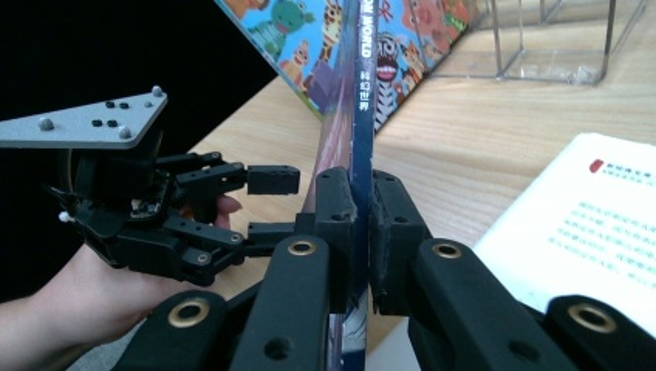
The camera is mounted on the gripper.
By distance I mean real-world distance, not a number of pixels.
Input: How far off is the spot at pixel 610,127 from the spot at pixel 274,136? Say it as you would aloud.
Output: Thirty-four centimetres.
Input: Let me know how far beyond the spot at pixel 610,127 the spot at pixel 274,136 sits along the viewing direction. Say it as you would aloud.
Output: Twenty centimetres.
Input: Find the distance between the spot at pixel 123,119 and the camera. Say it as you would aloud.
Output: Eighteen centimetres.
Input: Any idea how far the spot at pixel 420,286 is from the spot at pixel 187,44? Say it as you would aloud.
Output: One hundred nineteen centimetres.
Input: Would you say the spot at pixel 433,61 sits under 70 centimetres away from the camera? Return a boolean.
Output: True
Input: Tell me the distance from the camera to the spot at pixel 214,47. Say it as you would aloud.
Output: One hundred twelve centimetres.
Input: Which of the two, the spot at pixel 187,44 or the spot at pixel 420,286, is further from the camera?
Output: The spot at pixel 187,44.
